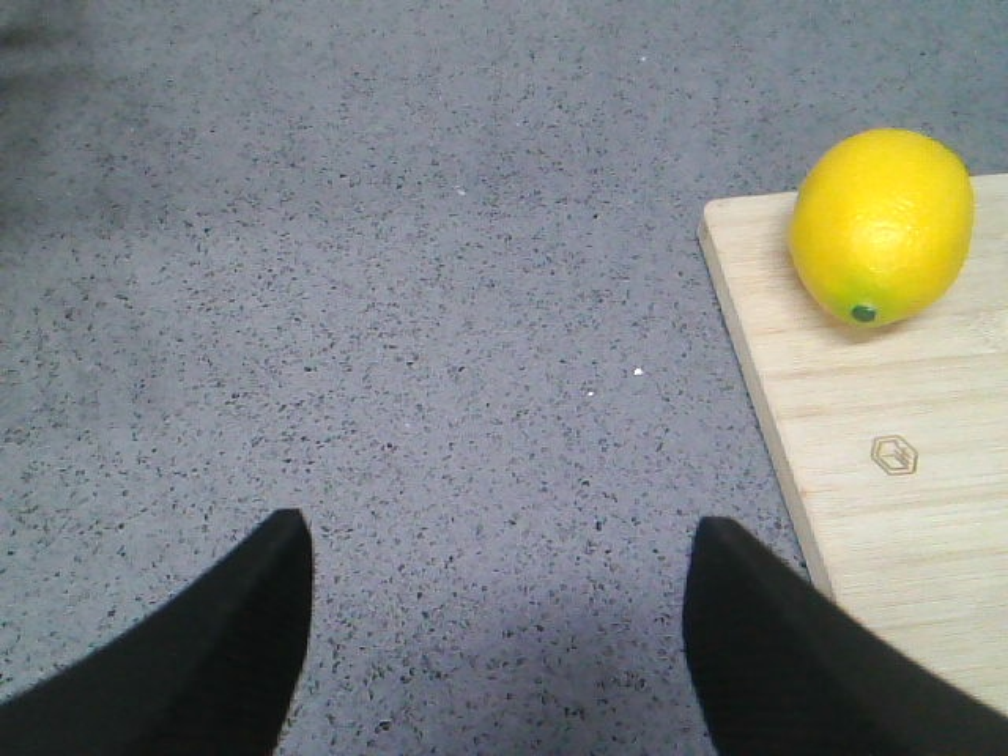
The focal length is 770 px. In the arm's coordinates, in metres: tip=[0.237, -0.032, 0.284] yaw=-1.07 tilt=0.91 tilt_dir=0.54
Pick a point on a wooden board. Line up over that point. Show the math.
Wooden board: pixel (884, 424)
Going straight down, the gripper lands at: (512, 716)
Error right in the picture ≈ 0.144 m
Error up in the picture ≈ 0.103 m
Picture right, in the arm's axes = (cos(yaw), sin(yaw)) = (cos(-1.07), sin(-1.07)) = (0.480, -0.877)
Picture up, in the arm's axes = (-sin(yaw), cos(yaw)) = (0.877, 0.480)
Move = error right × picture right + error up × picture up = 0.144 × (0.480, -0.877) + 0.103 × (0.877, 0.480) = (0.159, -0.077) m
New position = tip + move = (0.237, -0.032) + (0.159, -0.077) = (0.396, -0.109) m
Distance to move = √(0.159² + (-0.077)²) = 0.177 m
Lined up before moving (within 0.02 m)? 0.177 ≥ 0.02, so no
